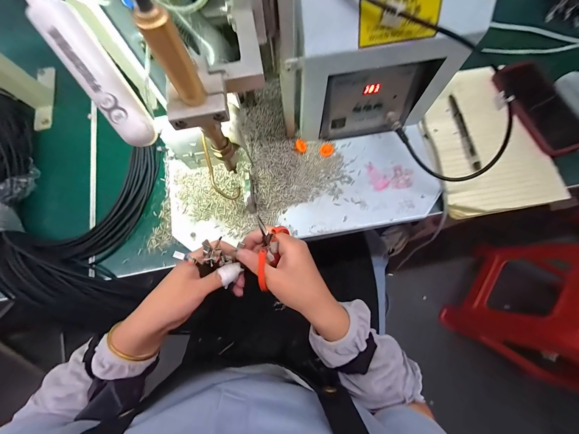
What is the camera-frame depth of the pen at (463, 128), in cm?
39.0
